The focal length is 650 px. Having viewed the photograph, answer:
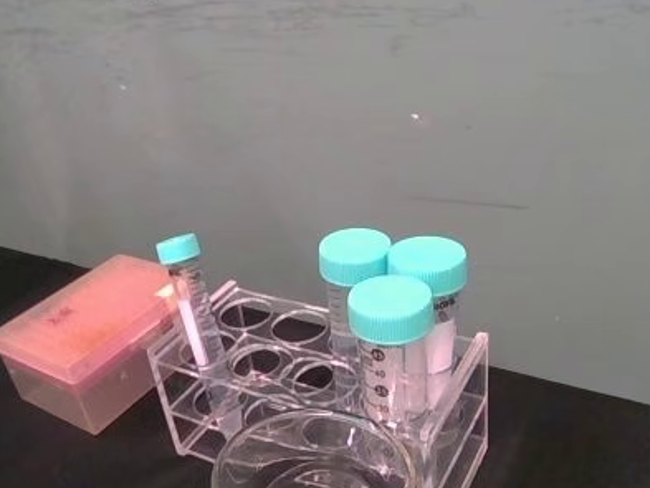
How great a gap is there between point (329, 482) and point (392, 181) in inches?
23.15

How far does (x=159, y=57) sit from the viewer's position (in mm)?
797

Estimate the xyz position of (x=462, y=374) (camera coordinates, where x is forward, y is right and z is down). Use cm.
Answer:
(29.2, 6.0, 5.8)

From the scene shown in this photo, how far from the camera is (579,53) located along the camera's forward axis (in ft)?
1.878

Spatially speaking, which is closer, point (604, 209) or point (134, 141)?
point (604, 209)

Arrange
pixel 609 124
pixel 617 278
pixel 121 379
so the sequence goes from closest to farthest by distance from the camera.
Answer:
pixel 121 379 < pixel 609 124 < pixel 617 278

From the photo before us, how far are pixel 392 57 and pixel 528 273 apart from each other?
26.1 centimetres

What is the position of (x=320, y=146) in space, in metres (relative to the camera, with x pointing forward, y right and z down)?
(0.744, -0.007, -0.110)

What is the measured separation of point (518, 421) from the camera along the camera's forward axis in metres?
0.362

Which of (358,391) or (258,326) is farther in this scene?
(258,326)

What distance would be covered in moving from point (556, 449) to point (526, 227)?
0.358 meters

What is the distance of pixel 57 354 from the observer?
37.3cm

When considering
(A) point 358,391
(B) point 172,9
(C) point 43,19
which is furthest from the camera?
(C) point 43,19

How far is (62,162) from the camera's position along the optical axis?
1.000 meters

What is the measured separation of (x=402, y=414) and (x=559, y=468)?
0.367ft

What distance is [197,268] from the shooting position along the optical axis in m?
0.331

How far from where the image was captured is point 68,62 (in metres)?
0.882

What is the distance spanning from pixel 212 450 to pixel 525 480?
16.6 centimetres

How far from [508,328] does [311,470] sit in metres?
0.626

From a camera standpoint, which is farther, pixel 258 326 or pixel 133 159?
pixel 133 159

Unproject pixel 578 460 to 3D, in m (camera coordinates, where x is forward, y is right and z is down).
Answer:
(0.336, 0.127, 0.110)

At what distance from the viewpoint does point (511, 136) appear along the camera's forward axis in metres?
0.634

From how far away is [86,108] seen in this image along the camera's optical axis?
35.73 inches
